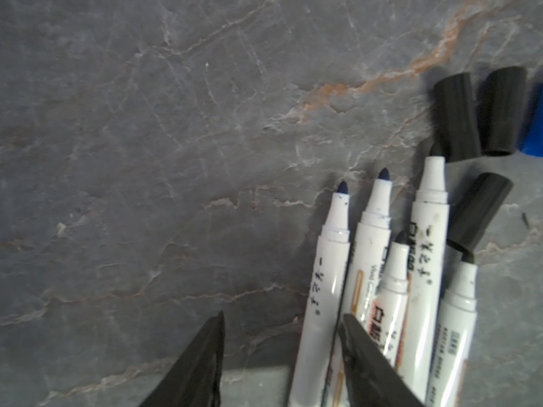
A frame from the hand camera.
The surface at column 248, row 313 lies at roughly 10.8 cm from the camera.
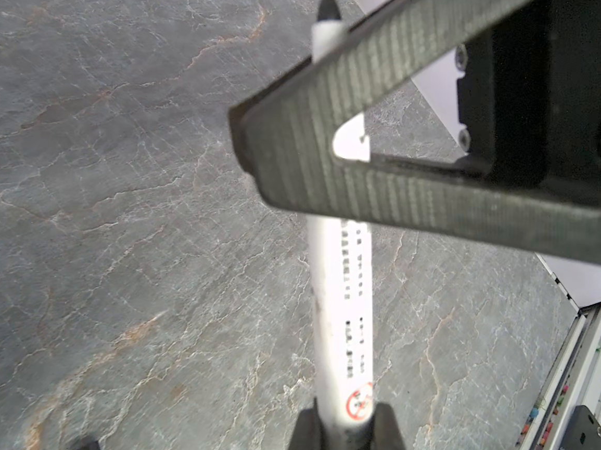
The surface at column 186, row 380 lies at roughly 26.8 cm from the camera.
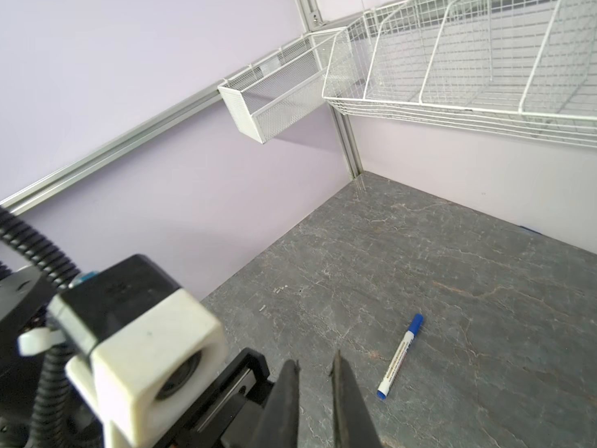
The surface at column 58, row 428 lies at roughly 11.6 cm from the camera.
